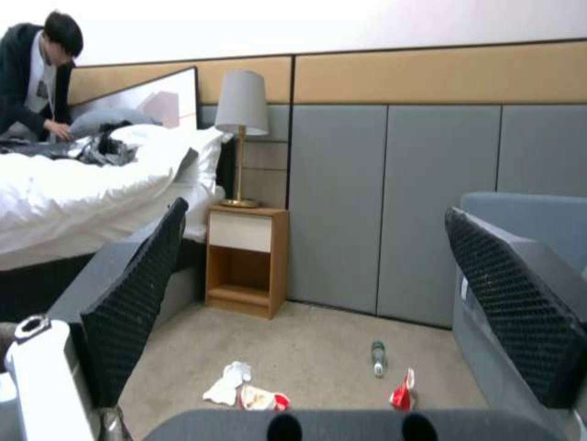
The depth at the point at <412, 364> is 4 ft.
The depth at the point at <155, 369> is 4 ft.
The depth at the point at <506, 160> is 5 ft.
The depth at the point at <268, 358> is 4 ft.
The depth at the point at <137, 143> is 5 ft.
The depth at the point at <106, 30> is 7 ft.
Seen from the camera, the point at <387, 94> lies at a depth of 5 ft.
The real-world distance between the point at <268, 358> and the point at <387, 94> is approximately 4 ft.
